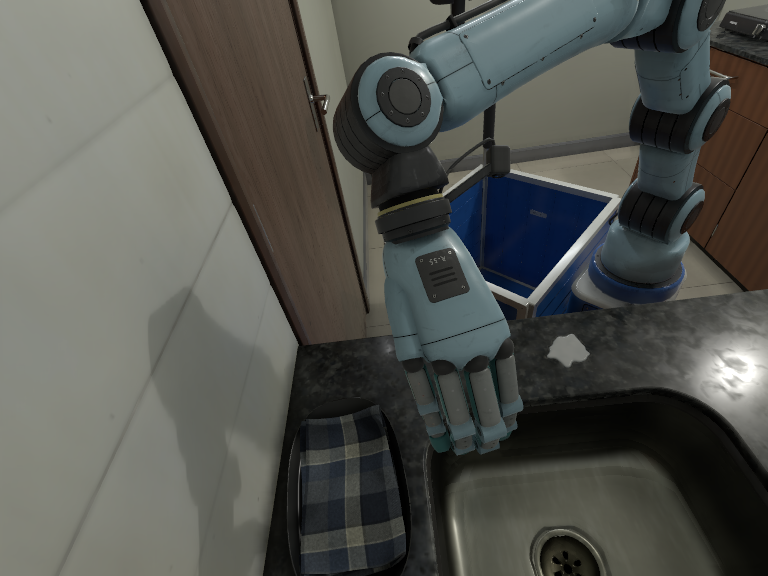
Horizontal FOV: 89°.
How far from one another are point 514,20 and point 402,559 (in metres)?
0.554

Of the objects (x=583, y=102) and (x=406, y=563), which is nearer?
(x=406, y=563)

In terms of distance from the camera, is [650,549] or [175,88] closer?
[175,88]

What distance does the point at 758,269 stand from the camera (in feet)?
4.990

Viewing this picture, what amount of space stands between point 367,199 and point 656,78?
219.9 cm

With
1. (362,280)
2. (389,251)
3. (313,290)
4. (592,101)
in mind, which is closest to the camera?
(389,251)

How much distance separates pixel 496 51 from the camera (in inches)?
12.92

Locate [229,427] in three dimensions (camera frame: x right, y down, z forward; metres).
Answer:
(-0.168, 0.152, 0.423)

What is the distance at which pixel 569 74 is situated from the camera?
2.397 m

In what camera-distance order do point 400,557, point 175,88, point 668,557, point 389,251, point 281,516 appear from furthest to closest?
point 668,557 → point 281,516 → point 400,557 → point 175,88 → point 389,251

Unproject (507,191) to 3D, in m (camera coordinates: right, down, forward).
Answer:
(0.448, -0.350, 1.410)

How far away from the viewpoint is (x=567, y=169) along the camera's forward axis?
2612mm

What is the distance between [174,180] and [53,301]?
18.4 centimetres

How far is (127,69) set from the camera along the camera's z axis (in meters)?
0.330

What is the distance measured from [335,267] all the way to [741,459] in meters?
0.996

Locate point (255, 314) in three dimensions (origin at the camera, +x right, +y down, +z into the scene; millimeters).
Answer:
(-176, 36, 532)

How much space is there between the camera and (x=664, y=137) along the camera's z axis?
2.127 feet

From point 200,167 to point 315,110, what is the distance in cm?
91.4

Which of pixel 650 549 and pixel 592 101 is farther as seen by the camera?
pixel 592 101

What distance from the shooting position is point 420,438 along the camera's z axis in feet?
1.797

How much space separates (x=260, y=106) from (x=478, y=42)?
0.498 metres

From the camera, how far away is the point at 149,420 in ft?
0.991

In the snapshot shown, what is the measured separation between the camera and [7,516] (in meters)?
0.194
